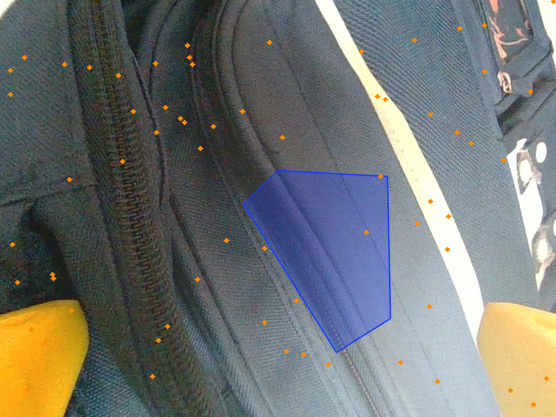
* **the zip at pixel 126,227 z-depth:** 8.5 centimetres
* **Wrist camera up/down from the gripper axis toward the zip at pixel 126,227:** up
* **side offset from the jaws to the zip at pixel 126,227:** left: 3.3 centimetres
